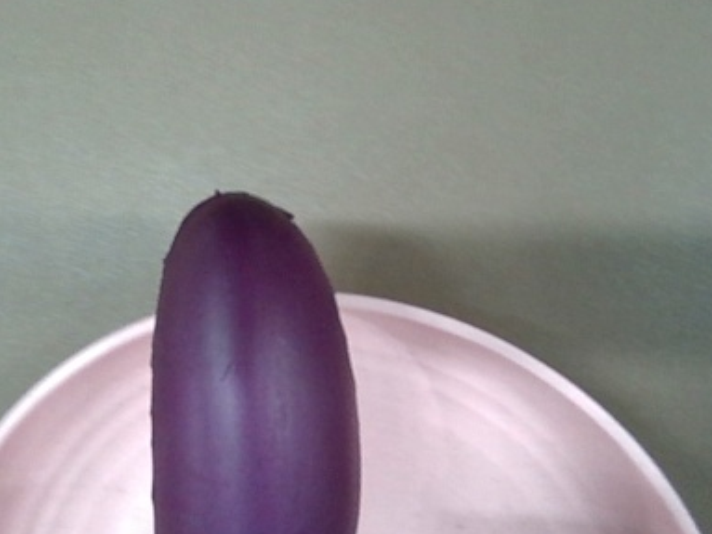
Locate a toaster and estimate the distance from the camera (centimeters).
Not found.
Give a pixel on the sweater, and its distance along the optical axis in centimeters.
Not visible.
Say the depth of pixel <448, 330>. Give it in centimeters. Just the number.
15.8
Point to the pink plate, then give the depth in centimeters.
<519, 497>, 17.7 cm
